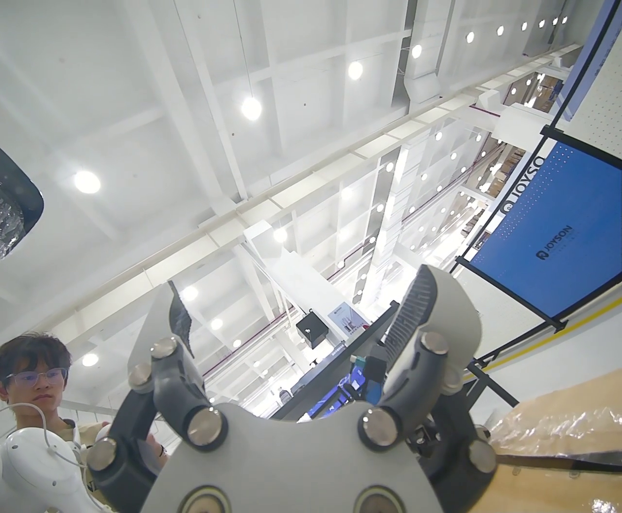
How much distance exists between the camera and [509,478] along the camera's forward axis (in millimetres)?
208

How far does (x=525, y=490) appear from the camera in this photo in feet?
0.597

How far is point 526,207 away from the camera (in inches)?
69.43

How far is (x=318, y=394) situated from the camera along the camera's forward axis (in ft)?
2.434

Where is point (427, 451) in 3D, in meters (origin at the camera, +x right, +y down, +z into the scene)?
(0.174, 0.250, 0.308)

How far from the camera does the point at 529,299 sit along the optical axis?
2098mm

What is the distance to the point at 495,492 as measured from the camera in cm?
21.2

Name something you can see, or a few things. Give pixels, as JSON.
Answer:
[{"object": "box", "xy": [559, 421]}, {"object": "ceiling", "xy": [304, 220]}]

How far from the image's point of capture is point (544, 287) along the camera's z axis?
194.5cm

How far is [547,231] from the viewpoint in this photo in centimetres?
172.4

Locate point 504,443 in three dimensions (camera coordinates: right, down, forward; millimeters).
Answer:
(249, 215, 266)
